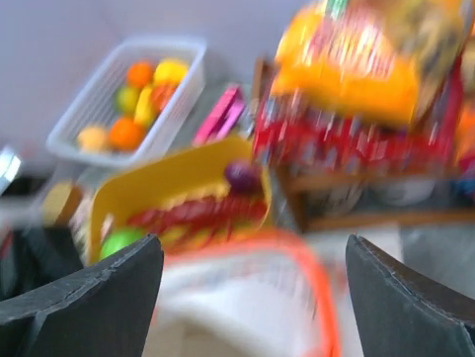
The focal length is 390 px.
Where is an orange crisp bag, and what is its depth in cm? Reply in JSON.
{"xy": [369, 52], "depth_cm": 30.4}
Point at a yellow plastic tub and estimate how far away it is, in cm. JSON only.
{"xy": [190, 173], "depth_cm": 71.6}
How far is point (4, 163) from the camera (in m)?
0.304
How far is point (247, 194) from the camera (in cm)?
69.8
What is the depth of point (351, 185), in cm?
59.6
